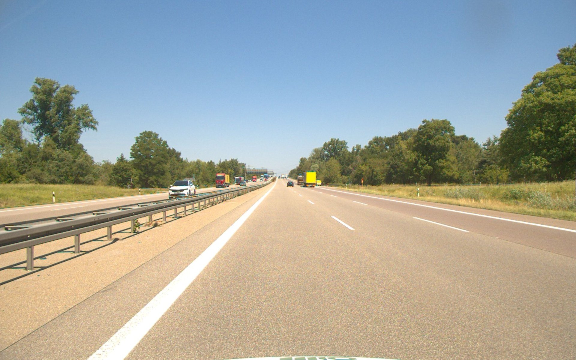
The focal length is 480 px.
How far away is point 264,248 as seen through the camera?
36.0 ft

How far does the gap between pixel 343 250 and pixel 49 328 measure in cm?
688

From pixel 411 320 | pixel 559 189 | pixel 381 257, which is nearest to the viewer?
pixel 411 320

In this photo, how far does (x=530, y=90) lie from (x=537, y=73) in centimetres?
182

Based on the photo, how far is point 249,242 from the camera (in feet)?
39.5

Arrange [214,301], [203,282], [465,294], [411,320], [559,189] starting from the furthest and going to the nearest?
[559,189] > [203,282] > [465,294] > [214,301] > [411,320]

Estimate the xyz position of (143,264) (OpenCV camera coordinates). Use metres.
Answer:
(-2.73, 1.52, 8.84)

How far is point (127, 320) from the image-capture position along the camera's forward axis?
5.19m

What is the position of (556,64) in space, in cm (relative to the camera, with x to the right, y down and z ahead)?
(2901, -1172, 5320)

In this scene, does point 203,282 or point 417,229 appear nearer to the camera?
point 203,282

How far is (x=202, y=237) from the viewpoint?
1310 centimetres

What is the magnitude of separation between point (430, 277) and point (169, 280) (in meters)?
4.12

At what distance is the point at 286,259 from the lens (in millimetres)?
9477

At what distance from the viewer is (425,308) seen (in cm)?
593

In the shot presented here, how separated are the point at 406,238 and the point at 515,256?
11.1ft

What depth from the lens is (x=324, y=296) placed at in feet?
21.2

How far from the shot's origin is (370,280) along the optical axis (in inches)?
298

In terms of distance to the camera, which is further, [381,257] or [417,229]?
[417,229]

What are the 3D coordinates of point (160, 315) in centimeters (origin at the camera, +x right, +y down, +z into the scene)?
(-151, 149, 549)

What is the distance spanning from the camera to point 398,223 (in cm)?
1810

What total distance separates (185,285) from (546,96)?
51.8m

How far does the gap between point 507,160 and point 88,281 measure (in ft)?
182

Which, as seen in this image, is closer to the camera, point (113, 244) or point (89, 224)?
point (89, 224)
